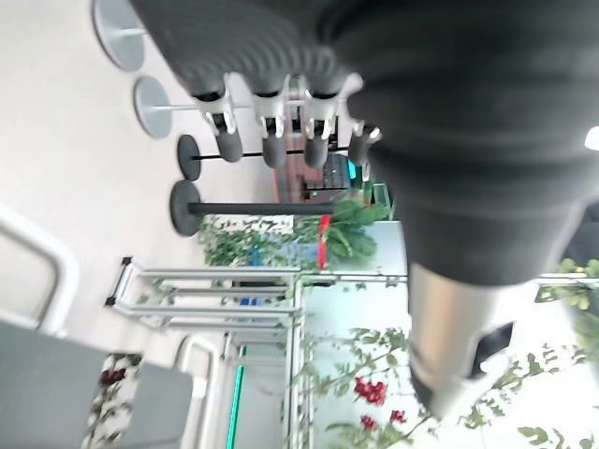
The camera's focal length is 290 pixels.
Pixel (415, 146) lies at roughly 66mm from the camera.
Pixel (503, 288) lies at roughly 75mm from the camera.
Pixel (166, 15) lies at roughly 76mm from the camera.
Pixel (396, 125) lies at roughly 67mm from the camera.
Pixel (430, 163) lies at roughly 66mm from the camera.
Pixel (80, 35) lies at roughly 883mm from the camera.
